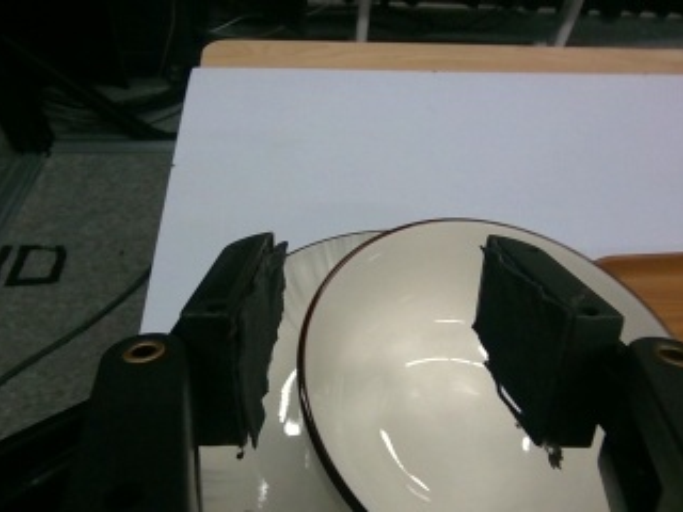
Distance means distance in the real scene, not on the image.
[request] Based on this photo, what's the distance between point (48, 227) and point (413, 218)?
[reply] 107.9 cm
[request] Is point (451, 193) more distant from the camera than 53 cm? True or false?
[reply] False
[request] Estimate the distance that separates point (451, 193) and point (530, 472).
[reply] 16.9 cm
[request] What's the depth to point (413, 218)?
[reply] 27.1 cm
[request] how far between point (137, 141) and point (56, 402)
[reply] 76.5 cm
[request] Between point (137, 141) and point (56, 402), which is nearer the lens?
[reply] Point (56, 402)
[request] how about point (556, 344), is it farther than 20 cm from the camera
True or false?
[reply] False
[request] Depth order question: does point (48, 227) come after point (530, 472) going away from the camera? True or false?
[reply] True
